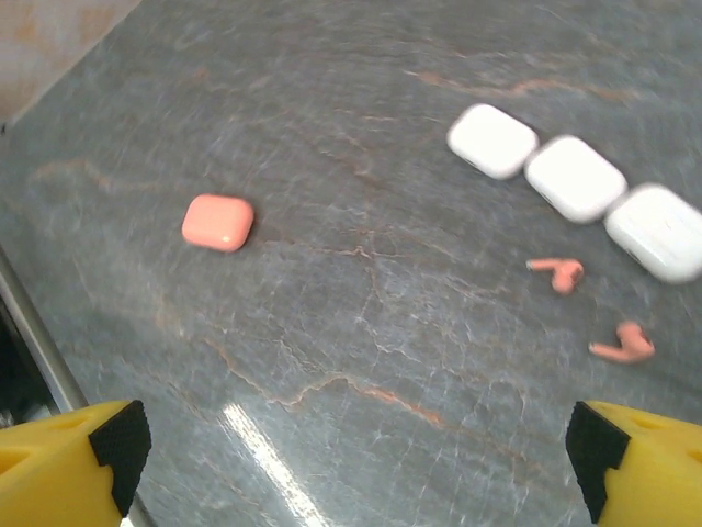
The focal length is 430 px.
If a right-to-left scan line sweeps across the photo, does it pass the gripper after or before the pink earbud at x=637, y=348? after
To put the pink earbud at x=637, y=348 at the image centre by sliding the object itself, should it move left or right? left
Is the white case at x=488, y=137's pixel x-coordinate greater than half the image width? yes
